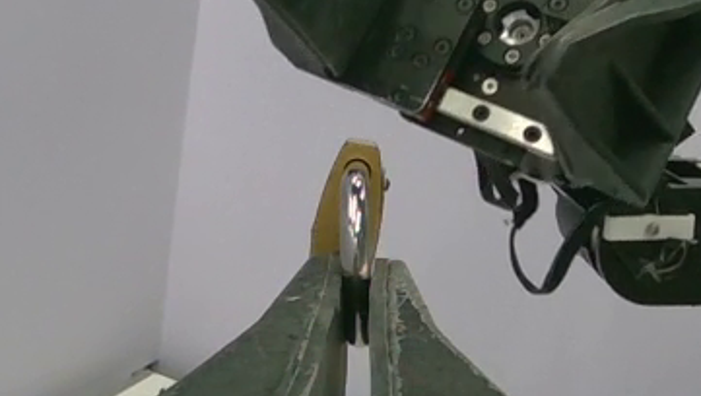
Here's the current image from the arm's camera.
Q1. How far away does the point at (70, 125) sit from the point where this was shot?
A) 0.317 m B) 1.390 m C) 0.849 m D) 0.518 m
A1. C

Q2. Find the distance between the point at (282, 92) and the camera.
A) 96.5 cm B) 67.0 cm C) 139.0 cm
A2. A

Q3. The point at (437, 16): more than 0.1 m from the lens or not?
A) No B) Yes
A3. B

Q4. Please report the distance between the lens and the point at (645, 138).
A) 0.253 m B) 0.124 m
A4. A

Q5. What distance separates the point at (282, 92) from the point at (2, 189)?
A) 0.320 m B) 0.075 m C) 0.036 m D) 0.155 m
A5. A

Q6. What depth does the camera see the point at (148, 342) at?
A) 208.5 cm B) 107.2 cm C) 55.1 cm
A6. B

